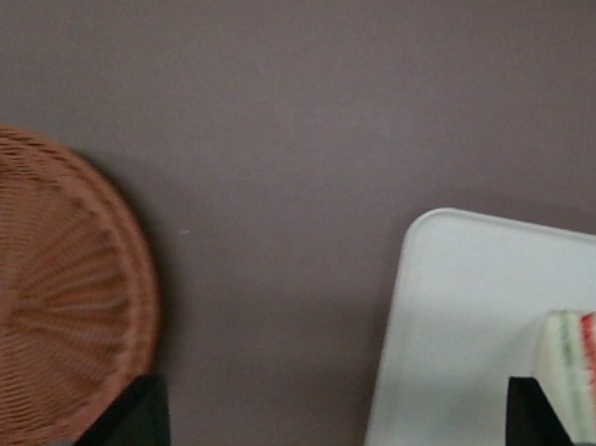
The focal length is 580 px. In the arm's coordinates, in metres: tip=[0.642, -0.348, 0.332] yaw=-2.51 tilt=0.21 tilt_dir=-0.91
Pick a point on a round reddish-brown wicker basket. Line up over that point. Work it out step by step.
Round reddish-brown wicker basket: at (33, 285)
Going straight down, the gripper lands at: (371, 279)
Error right in the picture: about -0.284 m
Error up in the picture: about -0.003 m
Picture right, in the arm's axes = (cos(yaw), sin(yaw)) = (cos(-2.51), sin(-2.51)) = (-0.807, -0.590)
Picture up, in the arm's axes = (-sin(yaw), cos(yaw)) = (0.590, -0.807)
Move = error right * picture right + error up * picture up = -0.284 * (-0.807, -0.590) + (-0.003) * (0.590, -0.807) = (0.227, 0.170) m
New position = tip + move = (0.642, -0.348) + (0.227, 0.170) = (0.869, -0.178) m
Length of the move = sqrt(0.227^2 + 0.170^2) = 0.284 m
Lined up before the move (within 0.02 m)? 0.284 >= 0.02, so no
